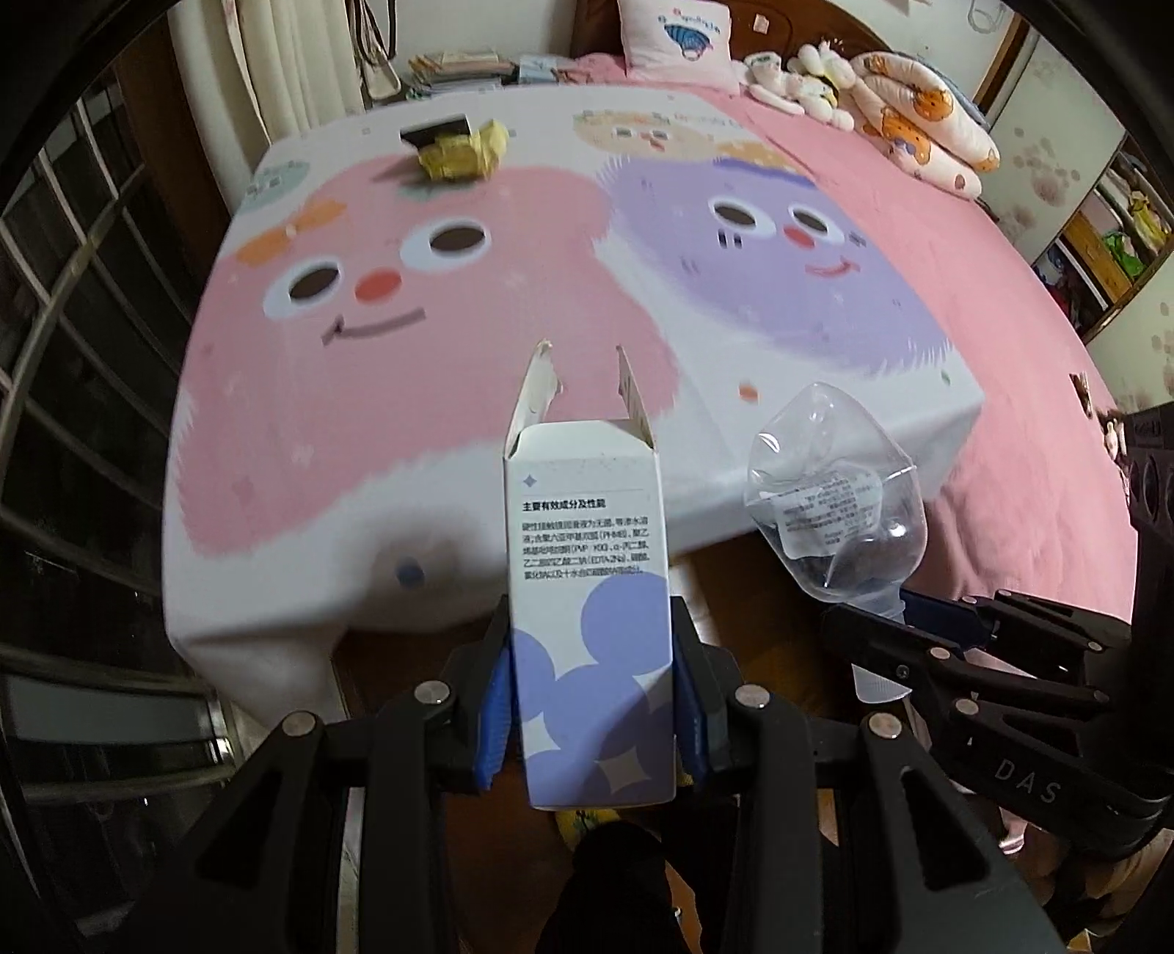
**What is the depth value of the opened carton? Round it. Tell me briefly.**
Estimated at 10 centimetres.

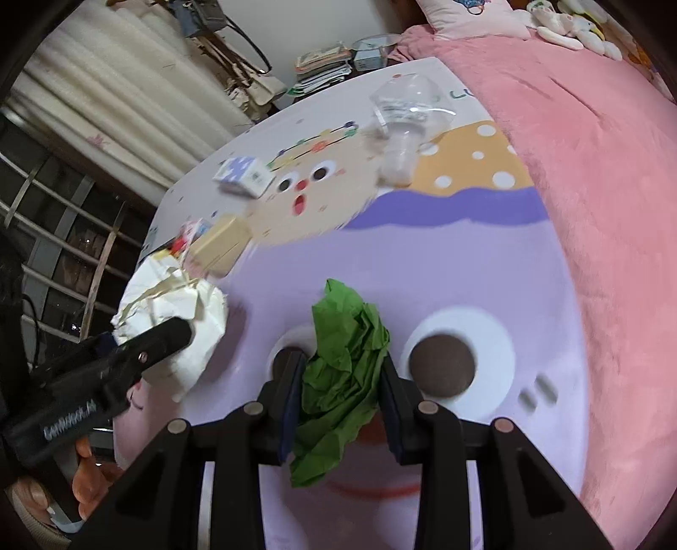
**What is the depth value of the green wad? Round it. Tell me briefly.**
Estimated at 10 centimetres.

